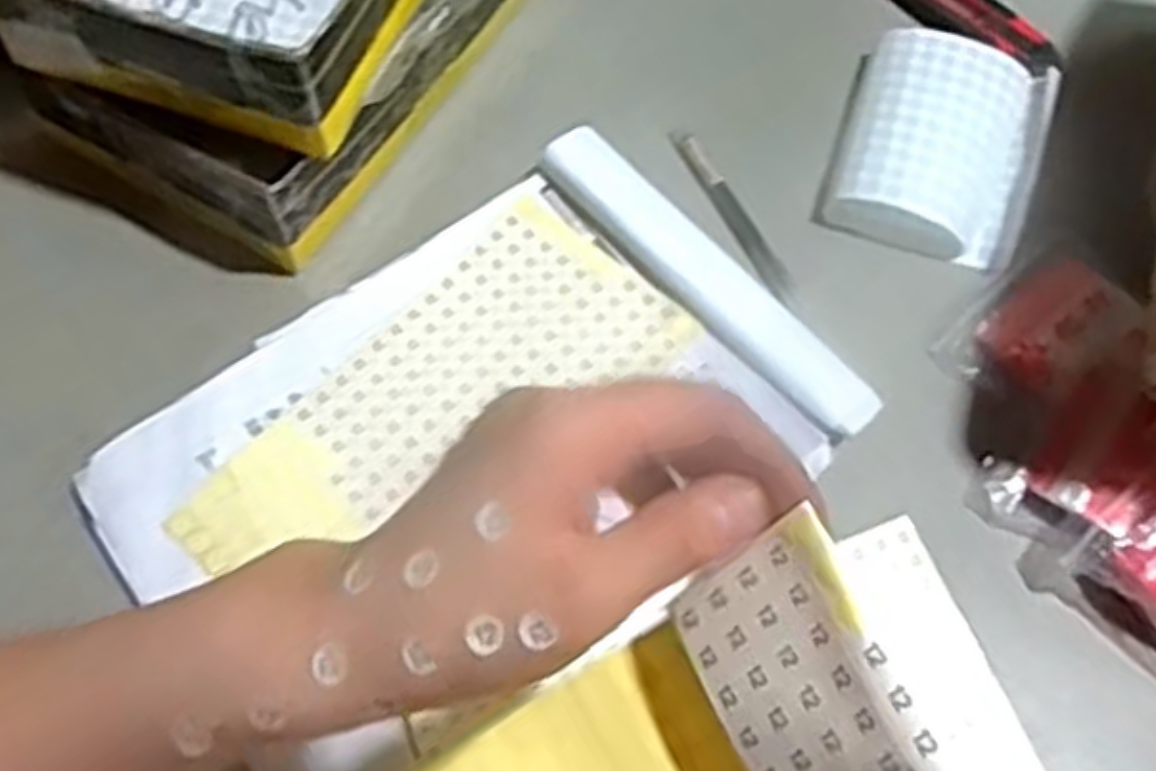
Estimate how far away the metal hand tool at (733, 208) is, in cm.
67.2
